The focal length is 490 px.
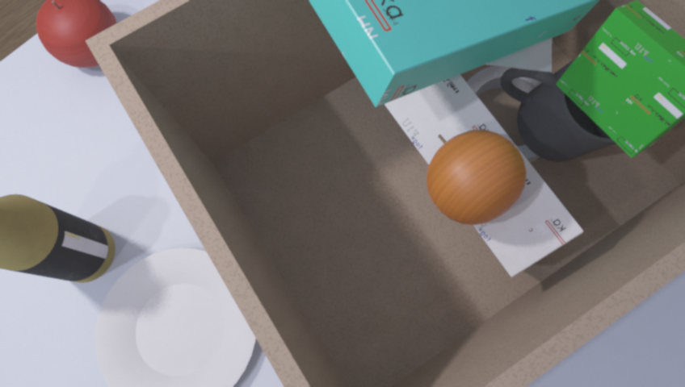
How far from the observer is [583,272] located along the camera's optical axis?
36.4 cm

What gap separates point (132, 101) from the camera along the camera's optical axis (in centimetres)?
28.8

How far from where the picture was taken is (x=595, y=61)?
35.8 cm

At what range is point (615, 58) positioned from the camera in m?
0.346

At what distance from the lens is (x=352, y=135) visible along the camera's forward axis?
51.1 centimetres

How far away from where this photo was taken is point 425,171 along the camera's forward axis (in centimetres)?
49.7

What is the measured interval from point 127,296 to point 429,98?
1.088ft

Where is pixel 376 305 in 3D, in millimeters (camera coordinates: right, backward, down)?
(32, -463, 106)

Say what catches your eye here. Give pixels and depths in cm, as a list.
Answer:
- plate [172, 326]: 46.3 cm

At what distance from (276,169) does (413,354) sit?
0.224 m

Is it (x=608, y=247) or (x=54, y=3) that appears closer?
(x=608, y=247)

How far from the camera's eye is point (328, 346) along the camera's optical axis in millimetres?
454

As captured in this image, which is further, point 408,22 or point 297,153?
point 297,153

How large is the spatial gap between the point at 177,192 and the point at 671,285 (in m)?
0.451

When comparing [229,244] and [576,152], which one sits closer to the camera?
[229,244]

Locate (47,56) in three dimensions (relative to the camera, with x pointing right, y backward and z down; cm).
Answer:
(-33.3, -55.4, -15.4)

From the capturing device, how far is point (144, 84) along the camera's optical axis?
0.348 m

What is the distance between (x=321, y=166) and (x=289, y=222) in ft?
0.216
